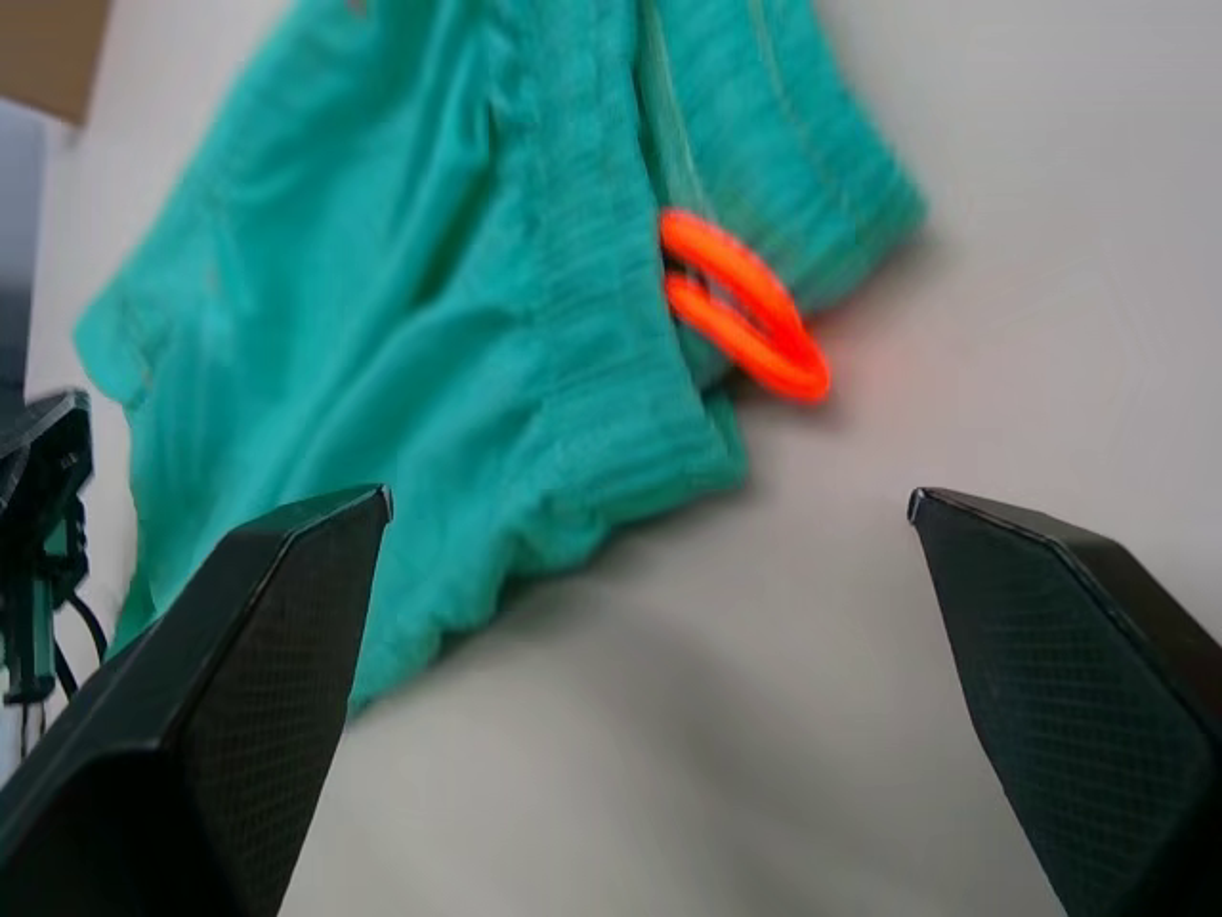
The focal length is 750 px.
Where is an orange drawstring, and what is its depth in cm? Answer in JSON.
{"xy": [774, 348], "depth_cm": 10.8}
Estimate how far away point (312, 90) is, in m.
0.207
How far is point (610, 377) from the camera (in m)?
0.119
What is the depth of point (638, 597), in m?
0.137
